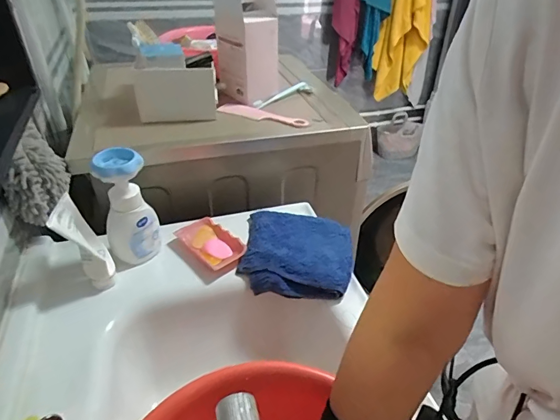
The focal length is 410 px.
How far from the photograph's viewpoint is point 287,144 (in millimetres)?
854

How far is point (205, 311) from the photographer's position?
66.5 centimetres

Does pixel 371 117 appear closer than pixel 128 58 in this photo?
No

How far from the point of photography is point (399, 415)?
1.132ft

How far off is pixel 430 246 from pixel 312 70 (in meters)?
2.239

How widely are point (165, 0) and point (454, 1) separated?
1.575 m

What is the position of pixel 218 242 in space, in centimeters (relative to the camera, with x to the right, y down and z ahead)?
(-11.1, 5.9, 74.1)

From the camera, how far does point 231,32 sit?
918mm

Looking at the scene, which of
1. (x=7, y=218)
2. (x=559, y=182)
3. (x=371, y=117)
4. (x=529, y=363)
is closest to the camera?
(x=559, y=182)

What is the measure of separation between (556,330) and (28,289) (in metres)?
0.667

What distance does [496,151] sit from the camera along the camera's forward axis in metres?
0.242

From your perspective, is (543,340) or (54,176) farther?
(54,176)

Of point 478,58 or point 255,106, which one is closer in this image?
point 478,58

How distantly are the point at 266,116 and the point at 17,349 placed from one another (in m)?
0.618

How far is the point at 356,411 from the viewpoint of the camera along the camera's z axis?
1.124ft

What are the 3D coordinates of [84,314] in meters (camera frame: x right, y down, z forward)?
(-0.289, 0.155, 0.611)

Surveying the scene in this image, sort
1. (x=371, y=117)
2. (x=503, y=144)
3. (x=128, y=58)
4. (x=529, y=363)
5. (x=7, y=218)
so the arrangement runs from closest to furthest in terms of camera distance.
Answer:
(x=503, y=144), (x=529, y=363), (x=7, y=218), (x=128, y=58), (x=371, y=117)

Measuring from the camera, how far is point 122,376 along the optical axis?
60.6 cm

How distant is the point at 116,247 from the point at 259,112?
44.8 cm

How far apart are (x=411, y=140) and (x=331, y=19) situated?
0.966 m

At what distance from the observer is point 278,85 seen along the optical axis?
1002 mm

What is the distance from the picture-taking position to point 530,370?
0.276 meters

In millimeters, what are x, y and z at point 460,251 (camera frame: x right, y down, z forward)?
(124, 29, 274)
